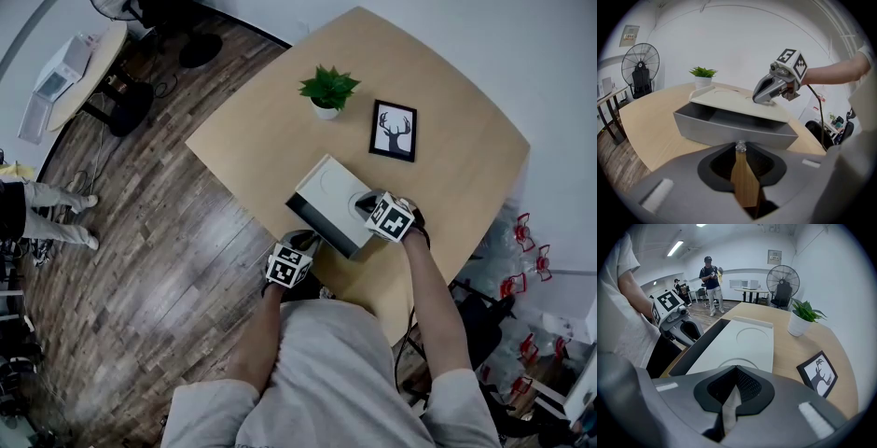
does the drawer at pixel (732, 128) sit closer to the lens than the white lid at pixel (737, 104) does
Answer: Yes
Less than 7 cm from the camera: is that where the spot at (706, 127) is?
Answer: No
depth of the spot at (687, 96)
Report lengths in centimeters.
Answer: About 29.7 cm
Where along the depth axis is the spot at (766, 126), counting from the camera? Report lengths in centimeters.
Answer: About 19.8 cm
